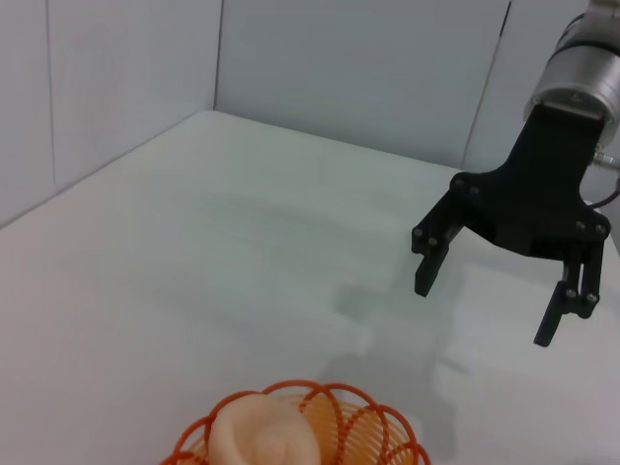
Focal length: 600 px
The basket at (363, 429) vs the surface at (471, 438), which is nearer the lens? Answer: Should be the basket at (363, 429).
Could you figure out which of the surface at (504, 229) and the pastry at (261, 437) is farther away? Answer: The surface at (504, 229) is the farther one.
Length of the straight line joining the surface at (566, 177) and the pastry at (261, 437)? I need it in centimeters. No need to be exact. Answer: Approximately 23 cm.
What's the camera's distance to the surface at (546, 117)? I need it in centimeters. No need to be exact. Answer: I'd say 37 cm.
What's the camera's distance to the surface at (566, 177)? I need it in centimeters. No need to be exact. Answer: The surface at (566, 177) sits about 37 cm away.
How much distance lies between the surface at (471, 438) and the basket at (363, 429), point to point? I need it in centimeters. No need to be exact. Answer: approx 11 cm
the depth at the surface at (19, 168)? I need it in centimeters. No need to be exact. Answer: Estimated at 55 cm.
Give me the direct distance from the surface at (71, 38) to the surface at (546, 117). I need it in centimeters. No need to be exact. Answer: Just about 44 cm.
